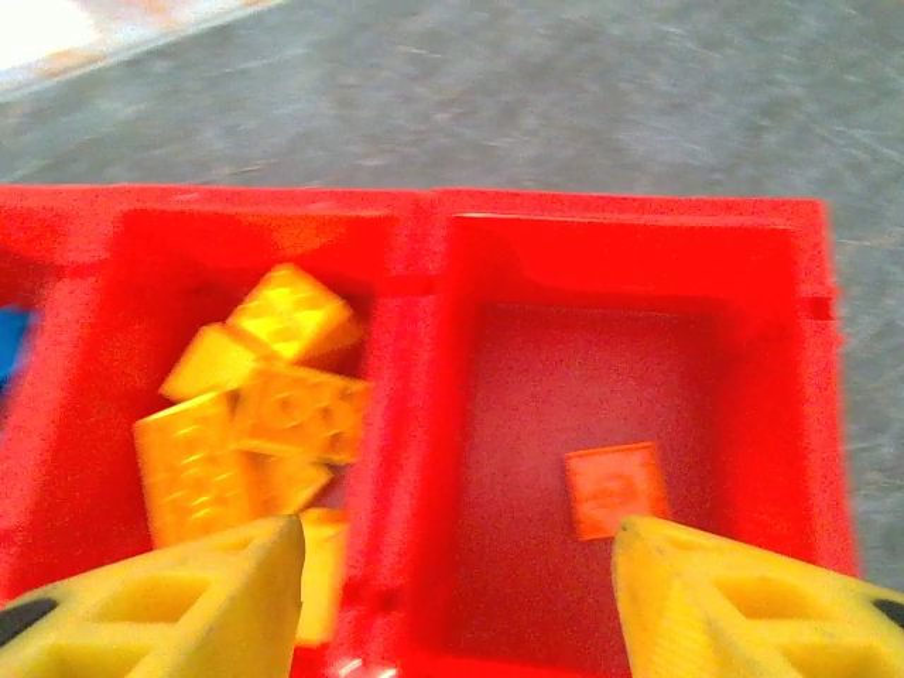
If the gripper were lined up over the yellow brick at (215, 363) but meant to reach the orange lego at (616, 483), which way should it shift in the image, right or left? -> Right.
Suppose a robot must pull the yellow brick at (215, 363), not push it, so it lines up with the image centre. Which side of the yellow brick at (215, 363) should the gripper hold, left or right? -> Right.
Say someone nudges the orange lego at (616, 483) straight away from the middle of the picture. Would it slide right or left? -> Right.
